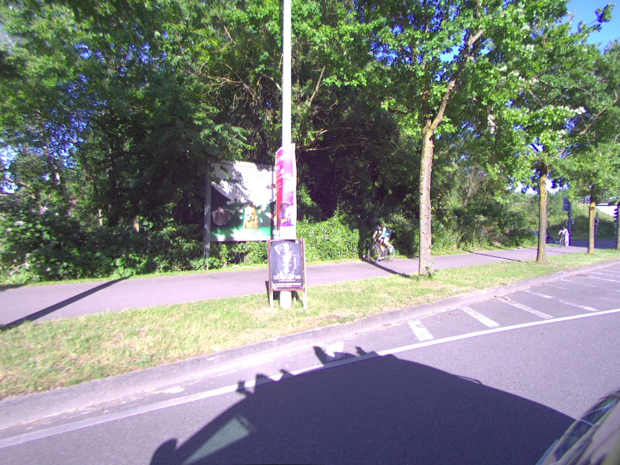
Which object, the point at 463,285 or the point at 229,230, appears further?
the point at 229,230

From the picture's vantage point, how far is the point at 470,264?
49.6ft

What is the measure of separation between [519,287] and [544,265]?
5927 millimetres

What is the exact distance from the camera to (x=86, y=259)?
10.3 meters

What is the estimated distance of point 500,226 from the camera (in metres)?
31.6

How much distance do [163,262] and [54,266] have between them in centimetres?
309

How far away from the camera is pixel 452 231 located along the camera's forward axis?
2212 cm

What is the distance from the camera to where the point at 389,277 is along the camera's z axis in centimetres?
1067

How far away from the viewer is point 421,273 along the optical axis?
407 inches

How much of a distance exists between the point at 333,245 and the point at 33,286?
10.8 meters

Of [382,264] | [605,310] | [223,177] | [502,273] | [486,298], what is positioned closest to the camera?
[605,310]

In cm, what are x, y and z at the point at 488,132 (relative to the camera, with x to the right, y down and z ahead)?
(572, -311, 1282)

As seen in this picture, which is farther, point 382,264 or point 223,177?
point 382,264

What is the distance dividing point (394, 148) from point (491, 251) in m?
9.54

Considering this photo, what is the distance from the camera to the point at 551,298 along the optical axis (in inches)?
353

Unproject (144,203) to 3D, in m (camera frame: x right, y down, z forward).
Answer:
(-6.18, -1.04, 13.91)

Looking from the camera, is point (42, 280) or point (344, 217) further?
point (344, 217)

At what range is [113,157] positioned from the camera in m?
12.1

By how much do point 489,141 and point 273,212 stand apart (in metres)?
8.29

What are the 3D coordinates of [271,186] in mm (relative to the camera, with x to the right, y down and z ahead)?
(-1520, -1740, 15035)

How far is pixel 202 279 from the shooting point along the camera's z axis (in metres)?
9.29

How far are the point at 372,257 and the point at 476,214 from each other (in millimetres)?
16270

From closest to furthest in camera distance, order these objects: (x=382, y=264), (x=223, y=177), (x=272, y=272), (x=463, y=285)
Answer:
(x=272, y=272), (x=463, y=285), (x=223, y=177), (x=382, y=264)
